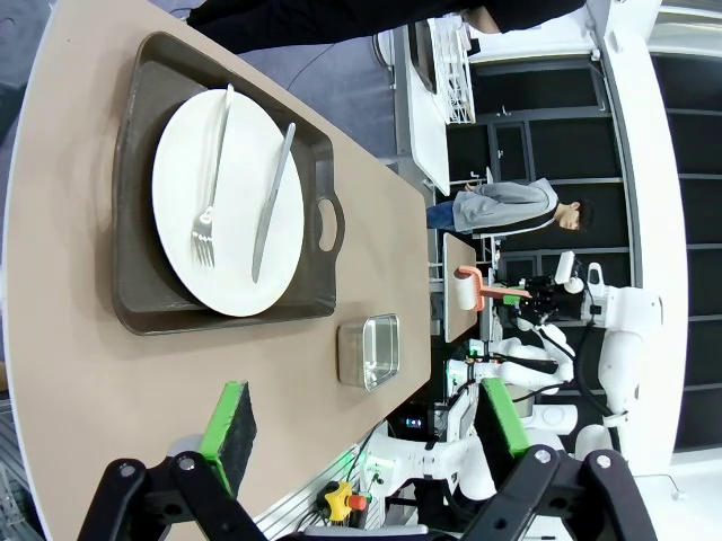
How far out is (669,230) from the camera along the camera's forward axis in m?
3.239

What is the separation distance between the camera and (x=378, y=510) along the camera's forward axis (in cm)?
119.9

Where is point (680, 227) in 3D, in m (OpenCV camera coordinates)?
(3.198, -0.494, 3.189)

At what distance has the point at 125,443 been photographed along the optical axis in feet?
1.005

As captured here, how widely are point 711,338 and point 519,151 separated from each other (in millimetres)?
2937

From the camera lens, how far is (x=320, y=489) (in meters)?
0.900

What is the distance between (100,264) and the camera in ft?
0.984

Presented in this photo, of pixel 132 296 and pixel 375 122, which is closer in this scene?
pixel 132 296

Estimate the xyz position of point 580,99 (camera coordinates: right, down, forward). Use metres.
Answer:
(2.481, -1.994, 3.864)

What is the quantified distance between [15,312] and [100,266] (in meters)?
0.091

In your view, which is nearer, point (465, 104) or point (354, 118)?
point (465, 104)

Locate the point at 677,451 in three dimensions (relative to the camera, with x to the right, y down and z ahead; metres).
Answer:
(3.342, 1.842, 3.104)

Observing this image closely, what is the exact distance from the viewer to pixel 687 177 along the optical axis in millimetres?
3147

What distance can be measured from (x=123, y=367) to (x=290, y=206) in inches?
12.08

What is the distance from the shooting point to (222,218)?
429 millimetres

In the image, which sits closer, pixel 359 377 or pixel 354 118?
pixel 359 377

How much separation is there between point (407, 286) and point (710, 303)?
3941mm

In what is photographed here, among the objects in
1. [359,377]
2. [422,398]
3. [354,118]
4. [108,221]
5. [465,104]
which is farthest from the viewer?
[354,118]

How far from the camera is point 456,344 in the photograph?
2.455 meters

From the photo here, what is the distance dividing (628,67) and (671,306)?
8.403ft

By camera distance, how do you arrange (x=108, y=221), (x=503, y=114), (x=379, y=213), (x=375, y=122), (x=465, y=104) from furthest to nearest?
(x=503, y=114) > (x=375, y=122) > (x=465, y=104) > (x=379, y=213) > (x=108, y=221)

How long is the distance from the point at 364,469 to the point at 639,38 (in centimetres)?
496.3

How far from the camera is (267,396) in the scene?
51.0 cm
